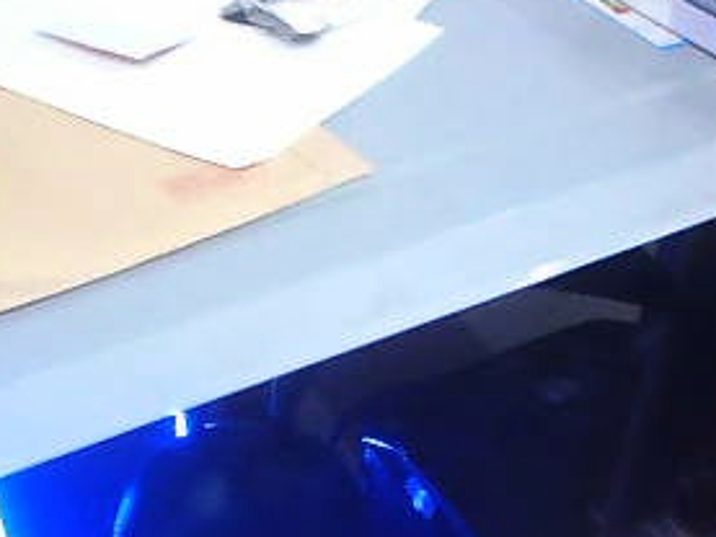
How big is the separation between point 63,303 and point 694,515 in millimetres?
332

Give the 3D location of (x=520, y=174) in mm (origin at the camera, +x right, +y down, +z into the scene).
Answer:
(55, -32, 402)

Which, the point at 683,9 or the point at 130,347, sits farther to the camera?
the point at 683,9

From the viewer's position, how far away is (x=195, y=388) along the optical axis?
315 millimetres

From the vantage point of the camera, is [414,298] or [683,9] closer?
[414,298]

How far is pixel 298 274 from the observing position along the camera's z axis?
0.355 metres

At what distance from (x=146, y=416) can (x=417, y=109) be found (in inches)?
6.90

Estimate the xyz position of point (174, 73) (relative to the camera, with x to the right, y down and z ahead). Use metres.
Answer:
(-0.069, -0.073, 0.439)

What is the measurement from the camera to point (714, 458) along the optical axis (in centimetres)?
51.2

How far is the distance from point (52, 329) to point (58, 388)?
0.079 feet

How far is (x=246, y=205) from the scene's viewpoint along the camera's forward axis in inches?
14.90

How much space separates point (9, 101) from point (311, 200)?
12.2 cm

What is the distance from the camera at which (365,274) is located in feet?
1.168

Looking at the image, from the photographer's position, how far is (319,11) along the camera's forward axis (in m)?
0.471

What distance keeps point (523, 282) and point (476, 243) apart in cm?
2.0

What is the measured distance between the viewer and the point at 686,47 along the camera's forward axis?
474 mm

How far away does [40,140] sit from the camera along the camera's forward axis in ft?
1.312

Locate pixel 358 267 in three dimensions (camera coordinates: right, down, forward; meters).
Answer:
(0.000, 0.000, 0.358)

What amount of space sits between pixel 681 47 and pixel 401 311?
7.80 inches

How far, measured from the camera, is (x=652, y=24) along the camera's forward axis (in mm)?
486
